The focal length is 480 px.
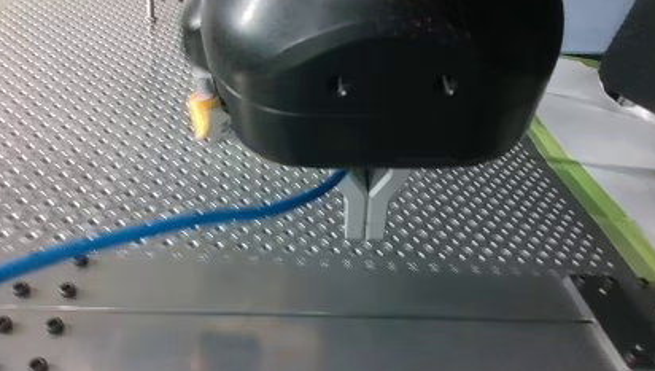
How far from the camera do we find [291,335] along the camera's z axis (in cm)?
34.2

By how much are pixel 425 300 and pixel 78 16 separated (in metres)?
0.649

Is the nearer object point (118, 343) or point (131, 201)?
point (118, 343)

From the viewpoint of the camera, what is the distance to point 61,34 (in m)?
0.662

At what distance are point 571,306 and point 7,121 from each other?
1.837ft

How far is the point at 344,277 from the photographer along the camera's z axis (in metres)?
0.396

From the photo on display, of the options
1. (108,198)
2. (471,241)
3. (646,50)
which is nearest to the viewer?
(108,198)

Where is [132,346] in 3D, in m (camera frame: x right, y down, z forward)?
(-0.127, 0.105, 0.313)

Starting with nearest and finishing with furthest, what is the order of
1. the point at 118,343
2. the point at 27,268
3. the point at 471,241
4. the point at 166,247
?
the point at 118,343 → the point at 27,268 → the point at 166,247 → the point at 471,241

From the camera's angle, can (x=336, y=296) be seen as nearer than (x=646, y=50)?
Yes

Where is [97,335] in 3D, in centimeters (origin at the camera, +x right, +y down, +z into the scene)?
(-15.0, 9.8, 31.5)

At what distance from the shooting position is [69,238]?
14.85 inches

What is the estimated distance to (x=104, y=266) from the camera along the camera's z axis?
1.182 feet

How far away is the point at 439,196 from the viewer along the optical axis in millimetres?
517

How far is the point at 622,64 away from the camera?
3.139 feet

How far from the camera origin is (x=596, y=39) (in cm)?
108.7

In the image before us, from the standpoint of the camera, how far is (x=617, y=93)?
0.961 m

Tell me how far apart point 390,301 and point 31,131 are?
1.253ft

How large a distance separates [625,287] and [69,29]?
2.442 ft

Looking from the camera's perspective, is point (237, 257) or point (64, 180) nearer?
point (237, 257)

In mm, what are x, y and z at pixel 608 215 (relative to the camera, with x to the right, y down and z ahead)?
(319, 34, 548)

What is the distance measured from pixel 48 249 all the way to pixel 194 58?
0.679 feet

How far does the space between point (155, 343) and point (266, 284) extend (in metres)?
0.092
